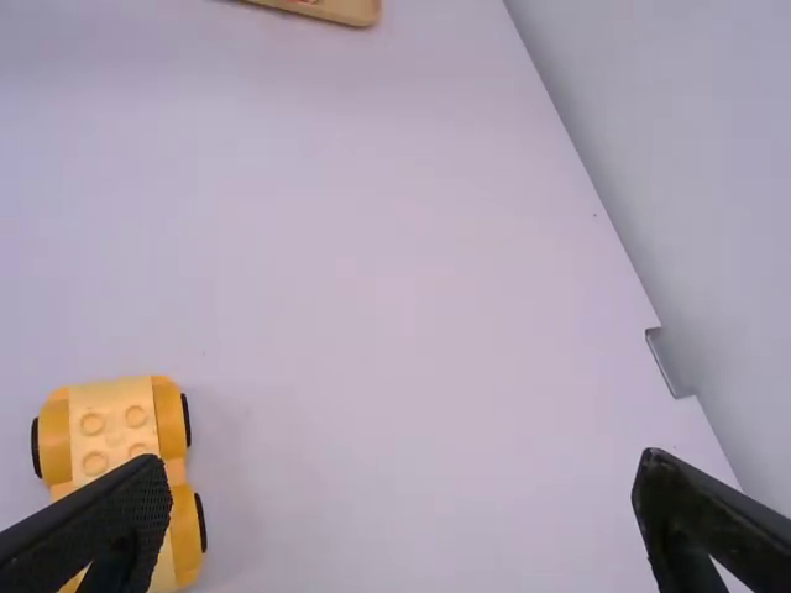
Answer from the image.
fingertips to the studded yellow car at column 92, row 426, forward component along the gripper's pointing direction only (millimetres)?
84mm

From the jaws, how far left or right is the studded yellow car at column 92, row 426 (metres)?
0.126m left

